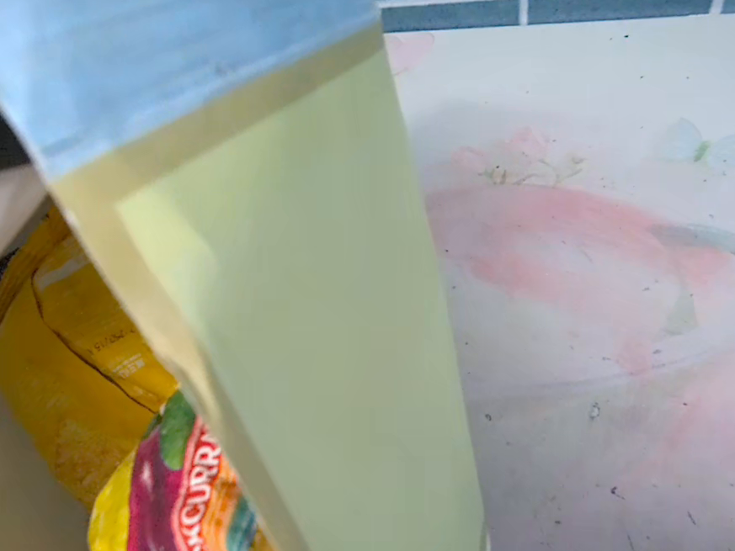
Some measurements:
The distance from the camera to point (205, 71) is 6.6 cm.
Out of point (575, 21) and point (637, 252), closest to the camera is point (637, 252).
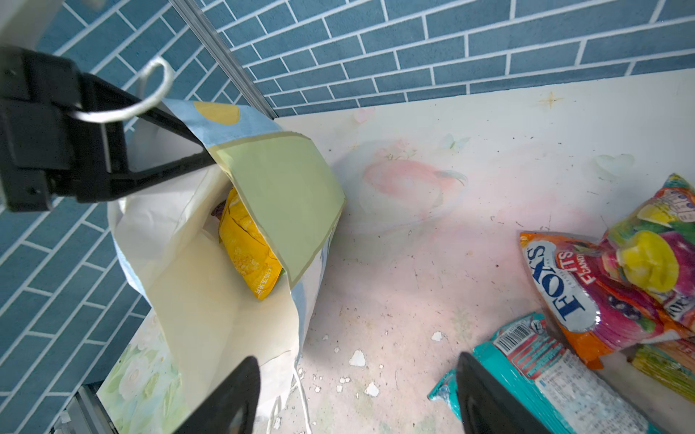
The distance from the camera to point (632, 163) is 28.9 cm.
Out of point (244, 16) and point (130, 179), closest to the camera is point (130, 179).
